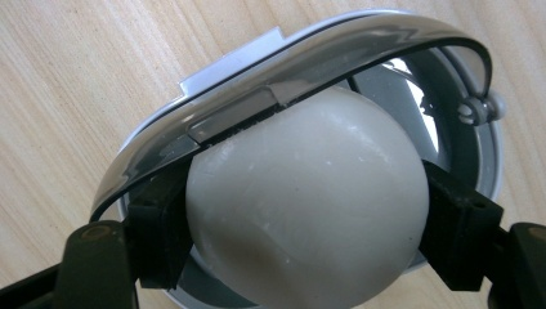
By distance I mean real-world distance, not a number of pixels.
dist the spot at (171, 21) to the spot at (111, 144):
0.068 m
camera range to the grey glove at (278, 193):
no grey glove in view
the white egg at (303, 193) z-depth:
0.069 m
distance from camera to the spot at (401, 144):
0.071 m
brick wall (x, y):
no brick wall in view
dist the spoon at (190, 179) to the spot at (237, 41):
can't see any spoon
